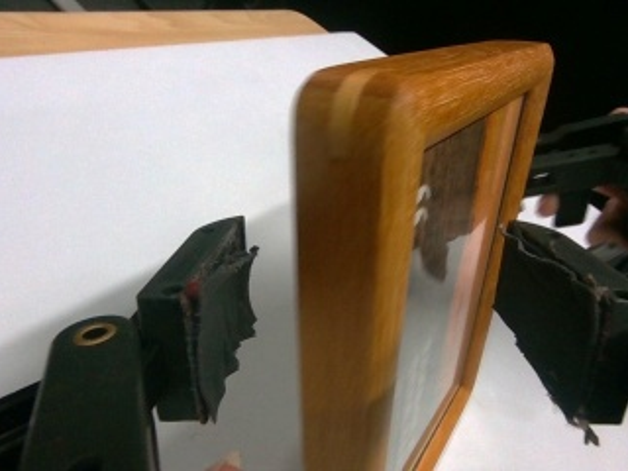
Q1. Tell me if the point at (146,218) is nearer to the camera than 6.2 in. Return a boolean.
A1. false

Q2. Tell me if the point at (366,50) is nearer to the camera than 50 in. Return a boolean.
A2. true

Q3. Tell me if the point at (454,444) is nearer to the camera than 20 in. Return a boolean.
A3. true

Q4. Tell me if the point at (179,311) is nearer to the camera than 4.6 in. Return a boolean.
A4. true

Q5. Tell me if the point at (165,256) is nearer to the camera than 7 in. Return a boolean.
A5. false

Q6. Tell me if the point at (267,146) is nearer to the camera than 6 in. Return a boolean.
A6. false

